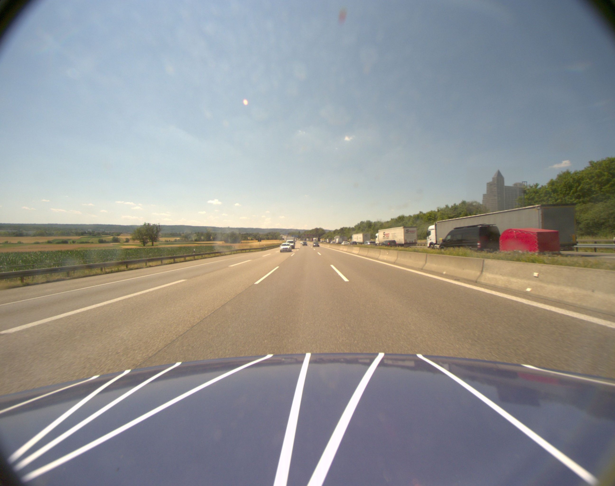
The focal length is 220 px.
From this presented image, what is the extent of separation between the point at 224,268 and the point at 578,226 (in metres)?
26.7

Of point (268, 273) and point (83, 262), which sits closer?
point (268, 273)

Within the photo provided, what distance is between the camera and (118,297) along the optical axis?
7.58 meters

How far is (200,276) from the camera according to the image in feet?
39.8

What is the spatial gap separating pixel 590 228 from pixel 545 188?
48.0ft

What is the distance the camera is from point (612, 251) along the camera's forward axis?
19.3 meters

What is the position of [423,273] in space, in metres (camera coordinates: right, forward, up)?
(5.39, 10.12, -1.34)

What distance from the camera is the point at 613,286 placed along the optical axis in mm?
4059

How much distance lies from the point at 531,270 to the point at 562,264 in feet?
6.57

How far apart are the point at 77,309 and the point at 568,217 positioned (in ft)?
92.7

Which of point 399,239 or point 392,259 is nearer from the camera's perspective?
point 392,259

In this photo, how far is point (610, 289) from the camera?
408 centimetres

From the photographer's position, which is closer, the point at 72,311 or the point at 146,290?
the point at 72,311

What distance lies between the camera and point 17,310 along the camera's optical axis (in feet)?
20.9

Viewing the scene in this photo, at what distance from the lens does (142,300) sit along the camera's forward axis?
7041 millimetres

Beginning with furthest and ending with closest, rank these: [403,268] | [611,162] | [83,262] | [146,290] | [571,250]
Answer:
[611,162] → [83,262] → [571,250] → [403,268] → [146,290]

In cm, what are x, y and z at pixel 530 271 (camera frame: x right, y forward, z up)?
(577, 563, -69)

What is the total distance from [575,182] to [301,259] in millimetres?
44659

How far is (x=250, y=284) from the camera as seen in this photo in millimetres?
9029

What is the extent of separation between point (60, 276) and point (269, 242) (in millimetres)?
65172

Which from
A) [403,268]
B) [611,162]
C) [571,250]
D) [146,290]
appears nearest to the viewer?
[146,290]

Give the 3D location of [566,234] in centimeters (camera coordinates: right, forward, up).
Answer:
(1569, 1317, 69)

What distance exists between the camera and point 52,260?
873 inches
